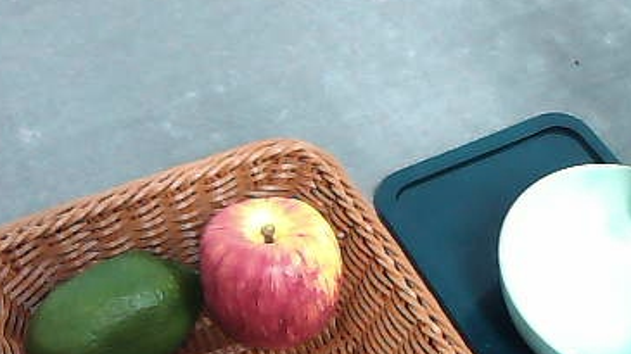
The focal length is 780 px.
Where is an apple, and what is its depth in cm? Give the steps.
Position in the image: (272, 263)
Opposite edges: (271, 197), (271, 346)
Apparent size = 346 − 197 = 149 px
Actual size ≈ 7.4 cm
Depth = focal length × actual size ÷ apparent size = 780 × 7.4 ÷ 149 = 38.7 cm
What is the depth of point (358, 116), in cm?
53.7
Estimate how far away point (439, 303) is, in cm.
45.9
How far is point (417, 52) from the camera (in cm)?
58.0
